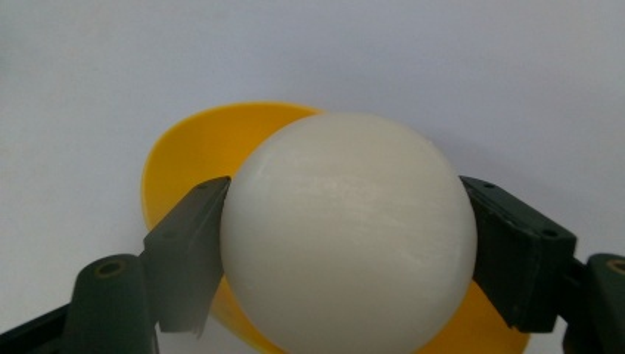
Depth-wise, pixel (602,73) exceeds the yellow bowl near (183,155) by 46 millimeters.
Along the depth axis, pixel (513,117) lies beyond the white ball near (347,227) by 99 millimeters.
The vector from the white ball near (347,227) to the yellow bowl near (183,155) has a length of 82 millimeters.
